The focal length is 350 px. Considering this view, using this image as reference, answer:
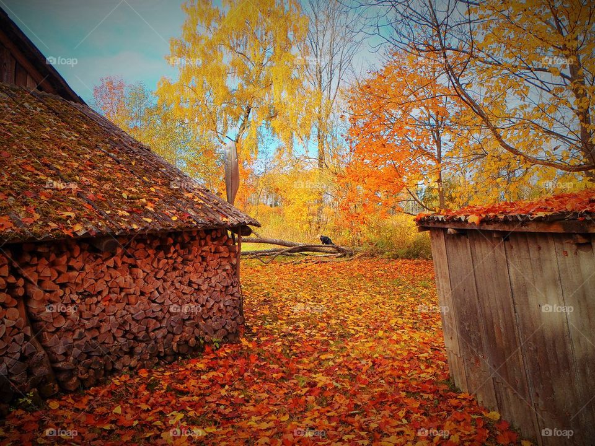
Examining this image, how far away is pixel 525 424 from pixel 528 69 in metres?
5.64

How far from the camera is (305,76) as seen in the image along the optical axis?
1970 cm

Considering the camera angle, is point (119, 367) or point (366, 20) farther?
point (366, 20)

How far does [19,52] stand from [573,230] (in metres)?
8.67

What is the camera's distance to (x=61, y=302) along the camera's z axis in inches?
154

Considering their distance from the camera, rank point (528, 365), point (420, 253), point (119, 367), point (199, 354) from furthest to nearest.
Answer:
point (420, 253) → point (199, 354) → point (119, 367) → point (528, 365)

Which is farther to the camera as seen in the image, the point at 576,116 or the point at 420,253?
the point at 420,253

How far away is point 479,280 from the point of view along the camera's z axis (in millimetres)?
3861

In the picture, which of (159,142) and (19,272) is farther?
(159,142)

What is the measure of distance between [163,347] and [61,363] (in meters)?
1.30

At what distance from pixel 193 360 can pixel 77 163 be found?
3275 mm

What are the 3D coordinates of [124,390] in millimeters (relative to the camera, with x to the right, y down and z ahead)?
(-2009, 1952, 4059)

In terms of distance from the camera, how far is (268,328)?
21.7 ft

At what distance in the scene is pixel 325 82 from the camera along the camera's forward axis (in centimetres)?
2127

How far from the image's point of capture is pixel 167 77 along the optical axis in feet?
60.3

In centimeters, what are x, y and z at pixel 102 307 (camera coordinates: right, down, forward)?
(-239, 104, 428)

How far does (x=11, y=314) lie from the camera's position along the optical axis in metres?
3.48

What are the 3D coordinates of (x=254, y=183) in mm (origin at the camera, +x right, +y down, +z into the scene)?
(-3139, -2868, 25406)

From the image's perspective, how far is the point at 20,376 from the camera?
11.3 ft

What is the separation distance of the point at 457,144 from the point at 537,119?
5.31 feet

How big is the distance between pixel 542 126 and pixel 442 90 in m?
3.42

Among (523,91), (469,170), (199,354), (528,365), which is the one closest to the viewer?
(528,365)

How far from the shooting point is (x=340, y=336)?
6.43 m
